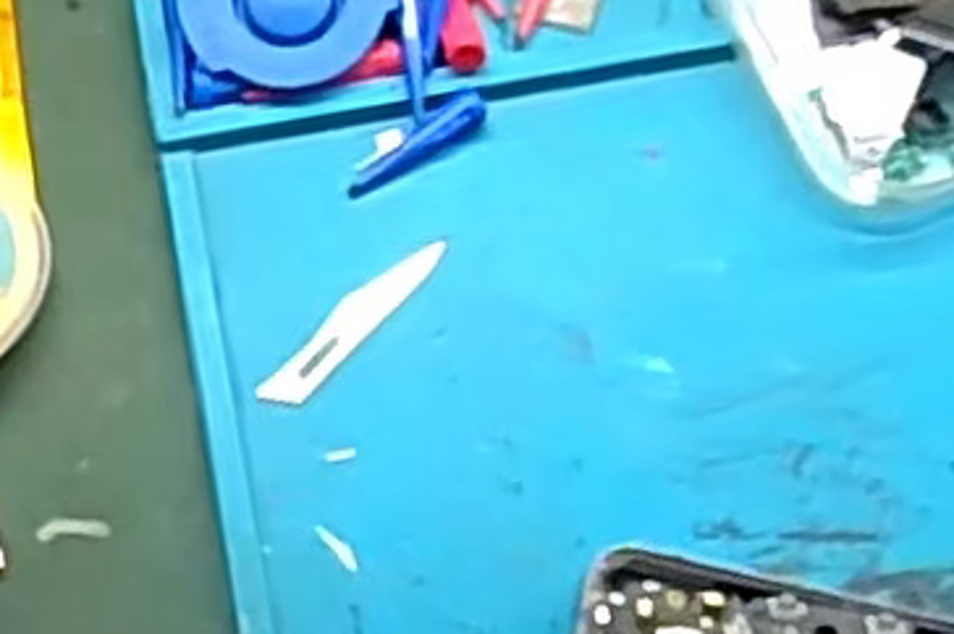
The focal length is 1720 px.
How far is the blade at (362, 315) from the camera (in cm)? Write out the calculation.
Edge pixels: (269, 405), (434, 242)
Actual span ≈ 3.8 cm
Span in the image = √((434 - 269)² + (405 - 242)²) = 232 px
Distance from the camera = focal length · actual span / span in the image = 1720 · 3.8 / 232 = 28.2 cm
